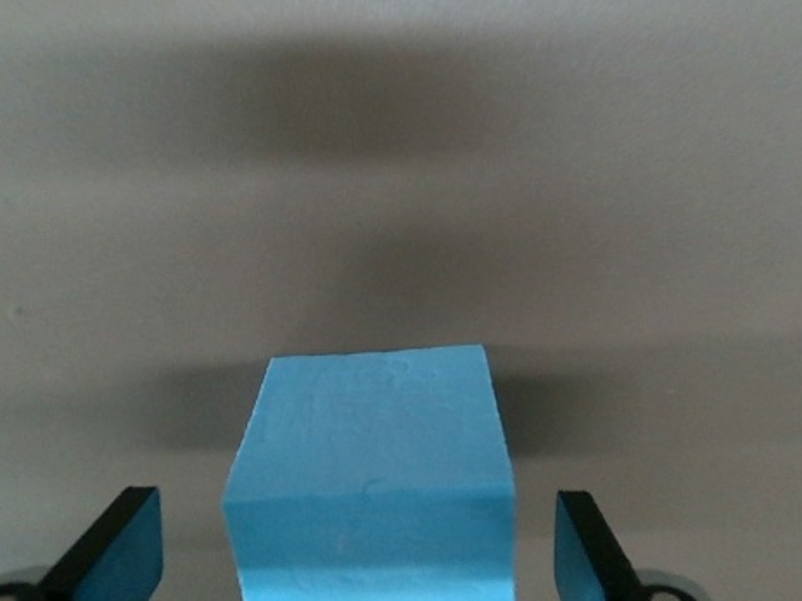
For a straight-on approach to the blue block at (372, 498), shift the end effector 0.4 centimeters right and 1.7 centimeters up.
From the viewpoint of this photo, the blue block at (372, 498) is 13.1 centimeters away.
